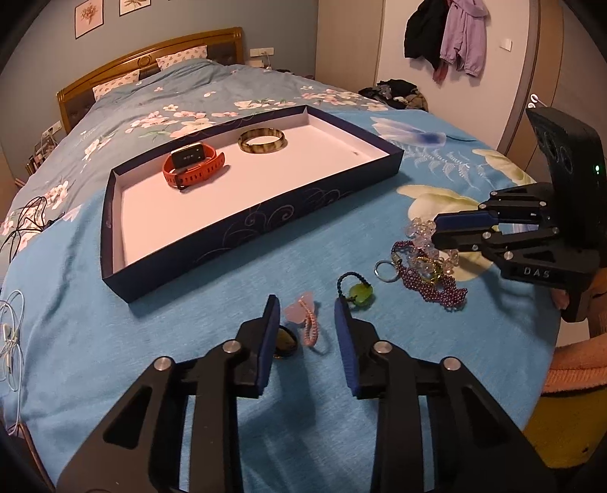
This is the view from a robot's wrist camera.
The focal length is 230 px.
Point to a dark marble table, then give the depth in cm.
Not in the image
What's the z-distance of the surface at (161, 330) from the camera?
12.3 centimeters
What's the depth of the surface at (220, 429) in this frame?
4.1 centimeters
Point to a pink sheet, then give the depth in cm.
Not in frame
